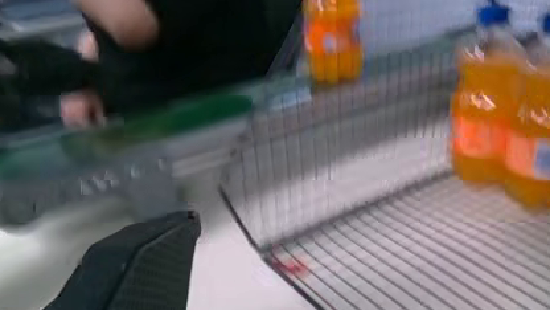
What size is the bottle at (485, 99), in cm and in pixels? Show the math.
Actual size: about 15.4 cm
Edge pixels: (474, 181), (499, 6)
Size in pixels = sqrt((499 - 474)^2 + (181 - 6)^2) = 177 px
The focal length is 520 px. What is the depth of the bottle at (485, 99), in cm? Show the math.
Distance = focal length * actual size / size in pixels = 520 * 15.4 / 177 = 45.2 cm
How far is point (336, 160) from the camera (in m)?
0.565
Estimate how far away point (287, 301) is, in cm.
36.8
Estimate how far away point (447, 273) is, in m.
0.385
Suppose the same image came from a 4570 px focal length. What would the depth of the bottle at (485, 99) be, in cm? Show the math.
Distance = focal length * actual size / size in pixels = 4570 * 15.4 / 177 = 397.6 cm
